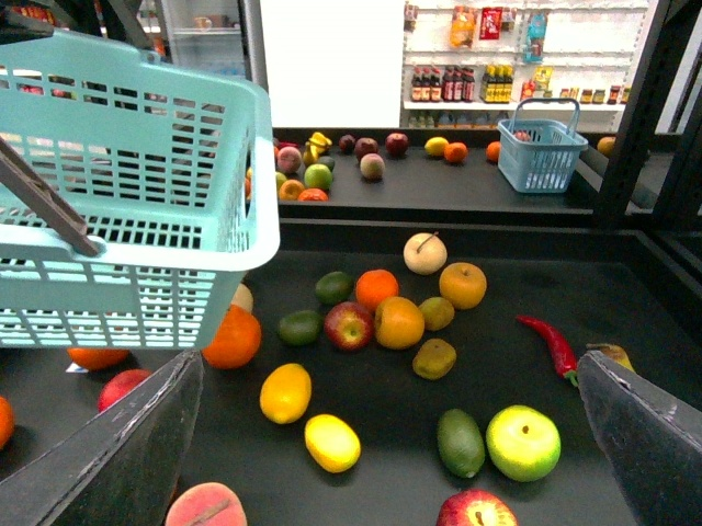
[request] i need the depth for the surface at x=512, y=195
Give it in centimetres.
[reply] 134.0 centimetres
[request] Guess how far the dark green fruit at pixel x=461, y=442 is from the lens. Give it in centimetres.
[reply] 52.4 centimetres
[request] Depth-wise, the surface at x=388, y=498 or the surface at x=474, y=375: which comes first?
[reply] the surface at x=388, y=498
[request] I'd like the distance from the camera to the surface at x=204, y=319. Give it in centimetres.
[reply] 39.7 centimetres
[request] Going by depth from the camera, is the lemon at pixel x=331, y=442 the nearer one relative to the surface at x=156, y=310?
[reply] no
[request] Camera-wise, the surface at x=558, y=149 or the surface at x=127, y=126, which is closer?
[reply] the surface at x=127, y=126
